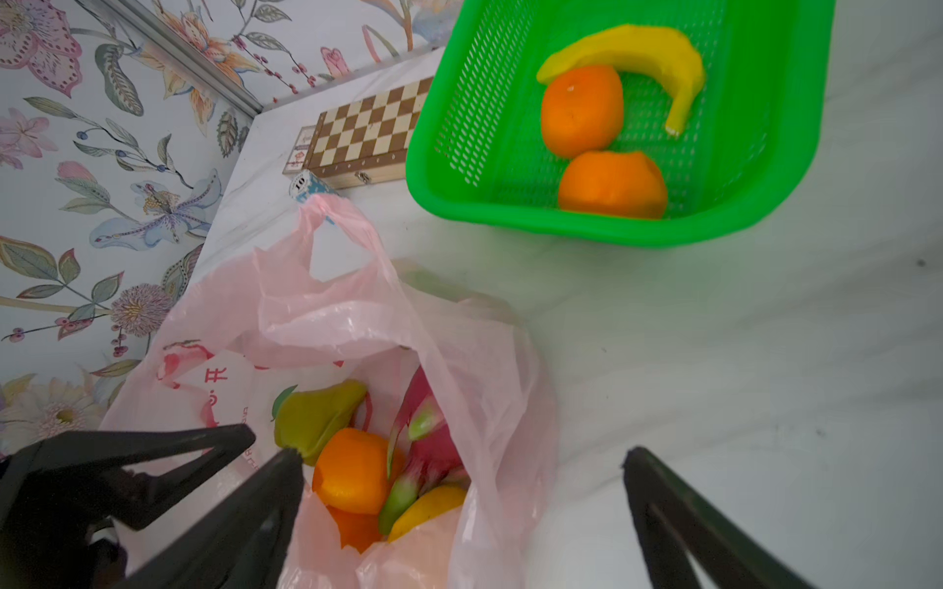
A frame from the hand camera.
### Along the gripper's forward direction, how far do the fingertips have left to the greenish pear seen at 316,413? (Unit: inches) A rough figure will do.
About 6 in

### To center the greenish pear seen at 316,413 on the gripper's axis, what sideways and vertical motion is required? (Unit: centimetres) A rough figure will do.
Left: 13 cm; down: 16 cm

